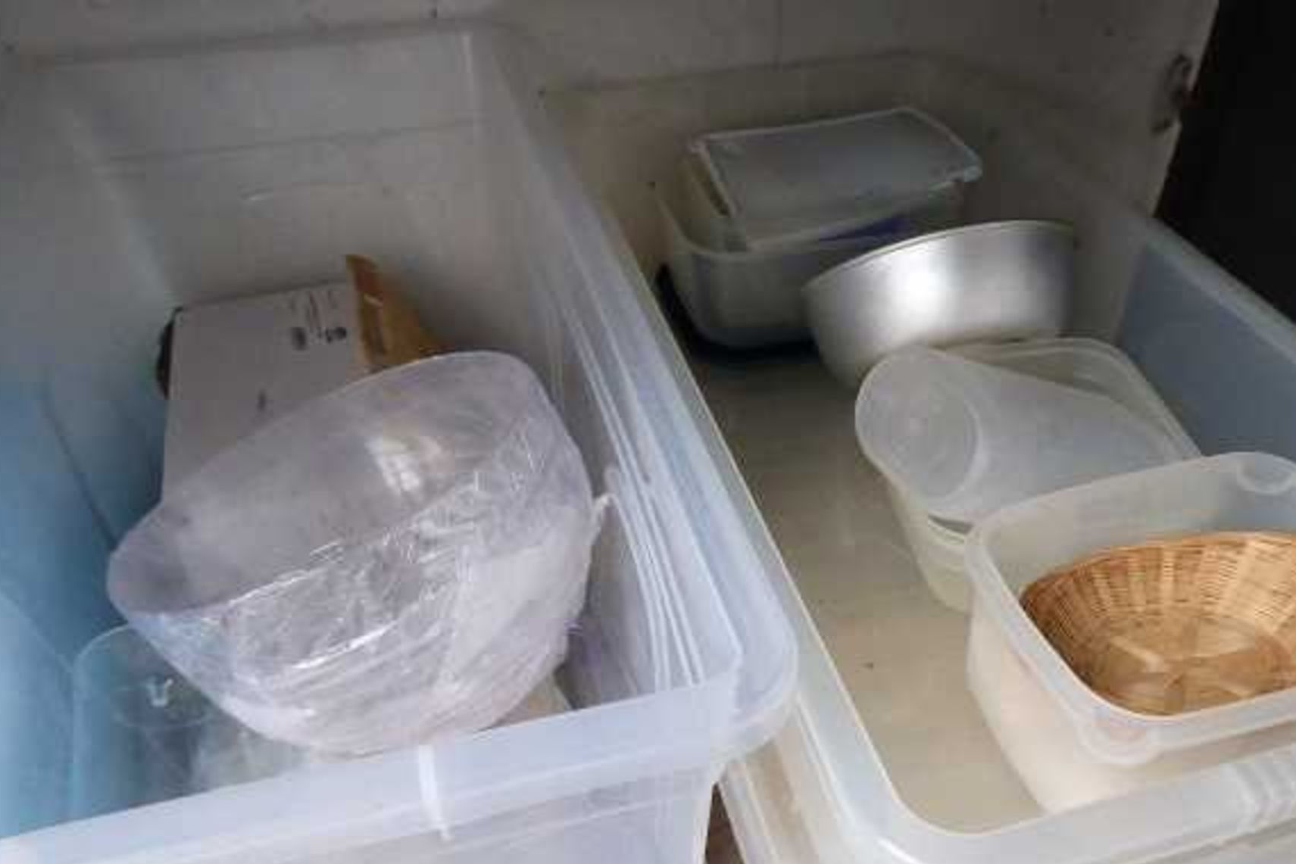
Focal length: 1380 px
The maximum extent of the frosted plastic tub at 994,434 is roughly 20.7 cm.
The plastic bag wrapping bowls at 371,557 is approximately 25.4 cm in width.
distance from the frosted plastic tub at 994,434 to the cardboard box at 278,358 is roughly 47.0 cm
